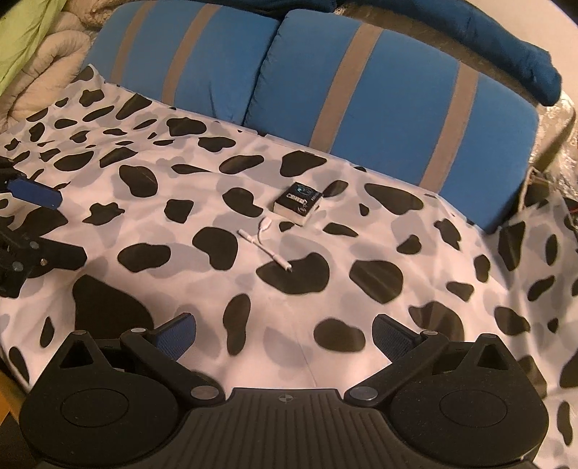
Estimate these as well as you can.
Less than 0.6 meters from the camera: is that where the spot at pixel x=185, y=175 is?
yep
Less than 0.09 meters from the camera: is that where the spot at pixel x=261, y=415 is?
yep
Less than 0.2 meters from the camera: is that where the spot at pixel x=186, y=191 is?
nope
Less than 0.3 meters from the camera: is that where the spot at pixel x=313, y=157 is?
nope
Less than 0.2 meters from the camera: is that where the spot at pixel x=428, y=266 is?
nope
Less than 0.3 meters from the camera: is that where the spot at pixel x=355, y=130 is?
nope
